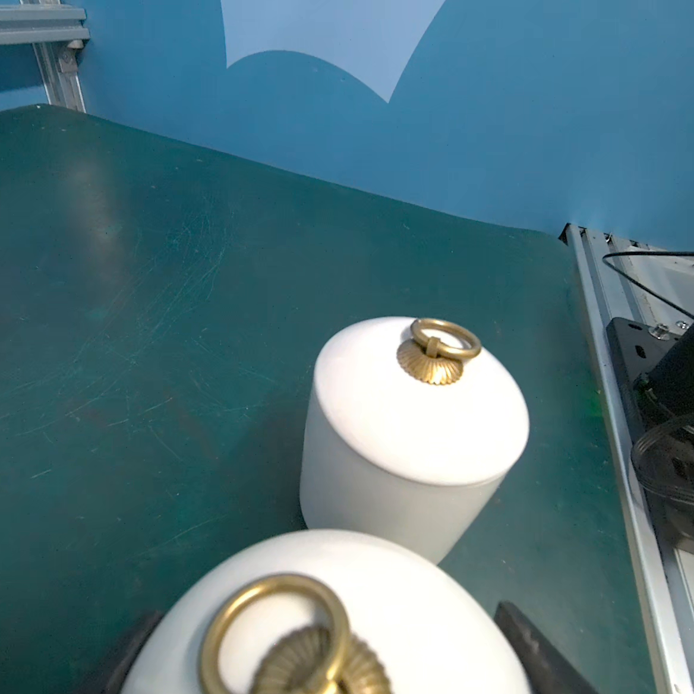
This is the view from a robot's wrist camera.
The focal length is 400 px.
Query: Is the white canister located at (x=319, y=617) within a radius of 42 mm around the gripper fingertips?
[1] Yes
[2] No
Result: 1
